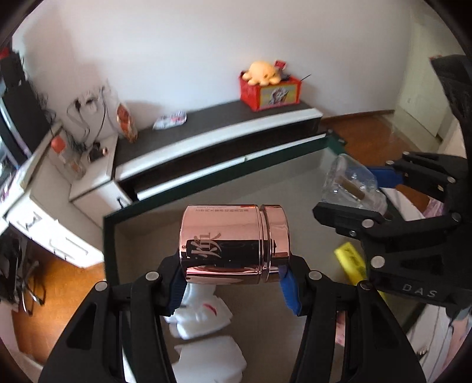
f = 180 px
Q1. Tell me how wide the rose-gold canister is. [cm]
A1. 4.9 cm

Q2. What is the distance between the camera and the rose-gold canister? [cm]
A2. 7.6 cm

